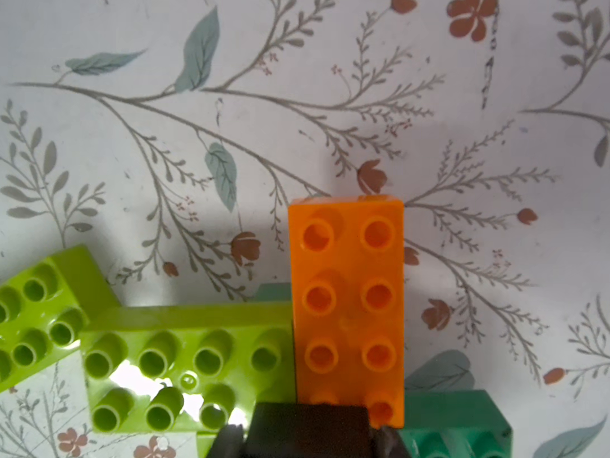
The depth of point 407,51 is 0.132 m.
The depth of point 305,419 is 0.095 m.
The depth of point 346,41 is 0.132 m.
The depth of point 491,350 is 0.147 m.
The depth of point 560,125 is 0.133 m.
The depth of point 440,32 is 0.130 m.
